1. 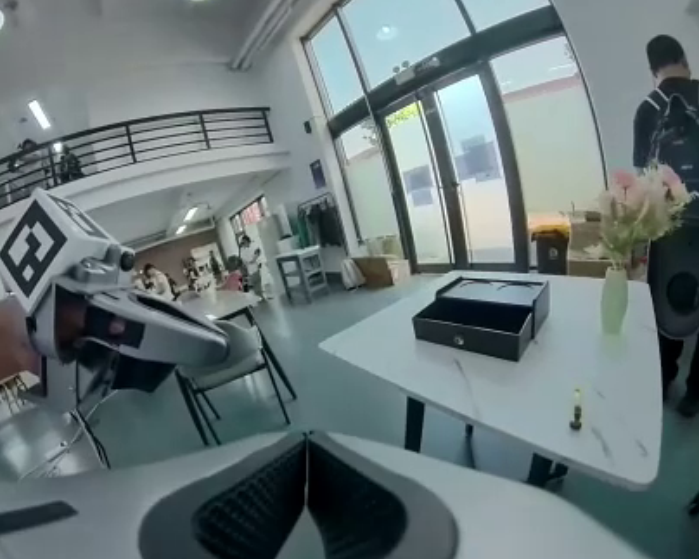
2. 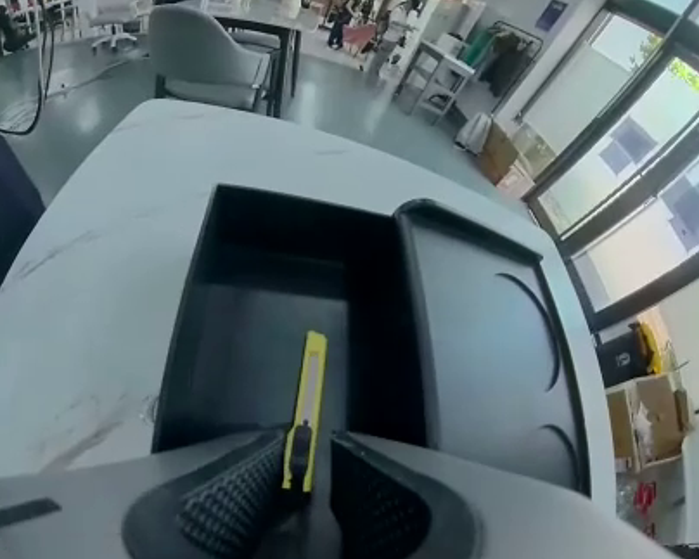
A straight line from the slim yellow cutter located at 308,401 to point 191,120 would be 1.0 feet long.
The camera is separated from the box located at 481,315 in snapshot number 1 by 1.9 feet.
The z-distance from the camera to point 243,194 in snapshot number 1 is 17.3 feet.
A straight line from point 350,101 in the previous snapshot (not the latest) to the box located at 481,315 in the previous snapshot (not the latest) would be 14.3 feet long.
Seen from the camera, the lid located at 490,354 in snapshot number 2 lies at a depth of 0.4 feet.
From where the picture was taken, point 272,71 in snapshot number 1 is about 13.8 feet away.
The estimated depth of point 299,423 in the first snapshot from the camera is 4.7 feet.
